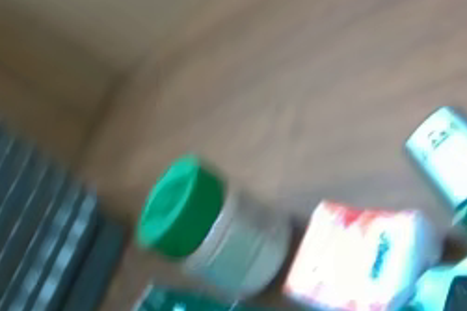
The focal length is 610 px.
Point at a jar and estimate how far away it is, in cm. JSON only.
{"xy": [207, 226], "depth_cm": 37.0}
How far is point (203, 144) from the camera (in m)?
0.625
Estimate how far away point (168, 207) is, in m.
0.387
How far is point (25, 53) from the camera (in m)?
1.110
